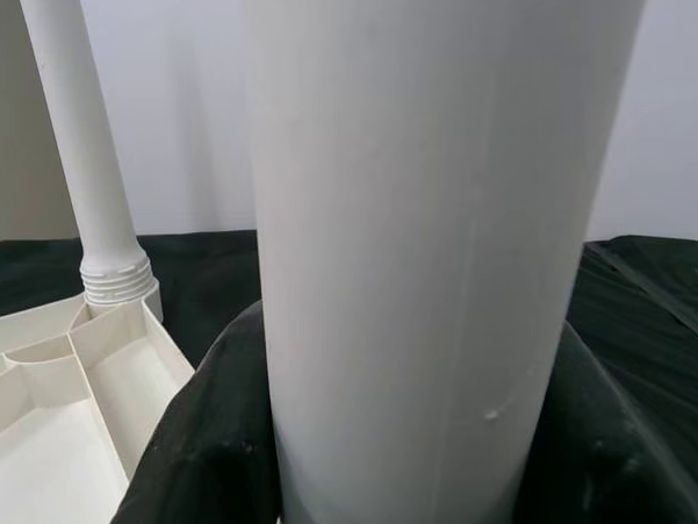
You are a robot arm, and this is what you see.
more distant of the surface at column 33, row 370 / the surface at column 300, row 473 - The surface at column 33, row 370
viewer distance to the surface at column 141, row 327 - 417 mm
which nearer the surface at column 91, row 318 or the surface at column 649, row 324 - The surface at column 91, row 318
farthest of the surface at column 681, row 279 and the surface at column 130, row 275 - The surface at column 681, row 279
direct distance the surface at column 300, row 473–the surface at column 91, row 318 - 423 mm
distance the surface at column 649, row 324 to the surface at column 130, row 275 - 507 mm
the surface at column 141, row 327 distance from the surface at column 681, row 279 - 574 mm
